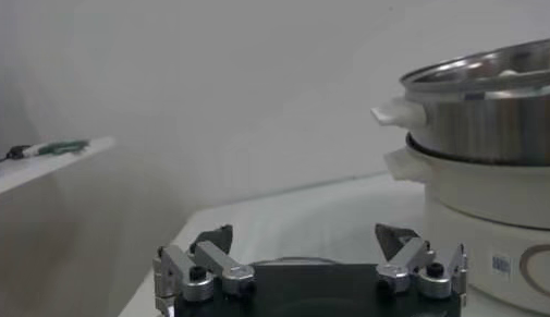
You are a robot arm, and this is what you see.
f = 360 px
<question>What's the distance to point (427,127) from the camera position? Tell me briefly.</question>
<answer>Somewhere near 347mm.</answer>
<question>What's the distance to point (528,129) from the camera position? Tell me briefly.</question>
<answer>Somewhere near 260mm.</answer>
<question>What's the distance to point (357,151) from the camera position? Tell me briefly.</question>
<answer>Somewhere near 751mm.</answer>
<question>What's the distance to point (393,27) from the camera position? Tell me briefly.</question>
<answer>Somewhere near 682mm.</answer>
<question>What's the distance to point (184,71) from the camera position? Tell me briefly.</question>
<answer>Somewhere near 736mm.</answer>
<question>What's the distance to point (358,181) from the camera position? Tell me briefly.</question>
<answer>Somewhere near 747mm.</answer>
